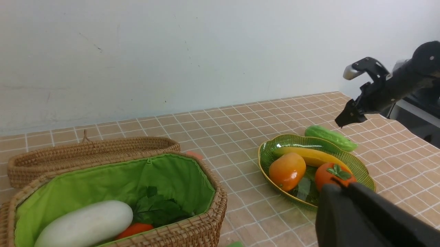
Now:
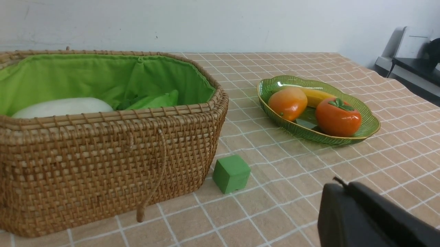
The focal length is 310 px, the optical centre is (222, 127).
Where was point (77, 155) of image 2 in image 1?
out of view
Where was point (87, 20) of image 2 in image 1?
[102, 97]
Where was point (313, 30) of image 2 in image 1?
[313, 74]
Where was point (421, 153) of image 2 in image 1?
[417, 212]
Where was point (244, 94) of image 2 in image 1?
[247, 157]
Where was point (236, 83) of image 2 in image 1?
[240, 144]
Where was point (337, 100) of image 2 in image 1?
[334, 166]
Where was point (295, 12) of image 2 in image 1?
[294, 62]
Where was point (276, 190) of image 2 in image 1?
out of view
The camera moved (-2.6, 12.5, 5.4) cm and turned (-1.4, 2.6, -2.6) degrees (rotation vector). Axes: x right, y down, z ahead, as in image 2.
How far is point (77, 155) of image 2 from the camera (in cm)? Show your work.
Same point in image 1: out of view, so can't triangulate
Depth ≈ 27.8 cm
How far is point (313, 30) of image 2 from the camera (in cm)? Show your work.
Same point in image 1: (313, 74)
Lens distortion: small
Corrected for the turn = (313, 74) rotated by (1.4, -2.6, 2.6) degrees = (301, 71)
Shift in y = 71 − 30 = 41 px
Pixels from centre = 71 − 127 = -56 px
Depth = (focal length × move down − pixels from centre × move ahead) ÷ shift = (310 × 12.5 − (-56) × 5.4) ÷ 41 = (3875 − (-302.4)) ÷ 41 = 4177.4 ÷ 41 = 101.9 cm
